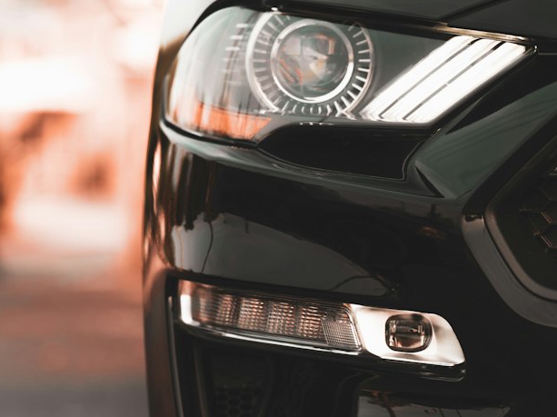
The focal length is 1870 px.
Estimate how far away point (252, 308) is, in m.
2.207
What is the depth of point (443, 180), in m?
2.143
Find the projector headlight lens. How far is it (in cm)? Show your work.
Location: (323, 74)
Edges: (170, 77), (528, 50)
Size in pixels = √((528 - 170)² + (77 - 50)²) = 359 px
Actual size ≈ 42.9 cm
Distance from the camera = focal length · actual size / size in pixels = 1870 · 42.9 / 359 = 223.5 cm
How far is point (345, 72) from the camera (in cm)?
222.5
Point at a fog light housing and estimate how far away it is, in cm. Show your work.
Location: (321, 326)
Edges: (179, 302), (462, 352)
Size in pixels = √((462 - 179)² + (352 - 302)²) = 287 px
Actual size ≈ 33.3 cm
Distance from the camera = focal length · actual size / size in pixels = 1870 · 33.3 / 287 = 217.0 cm
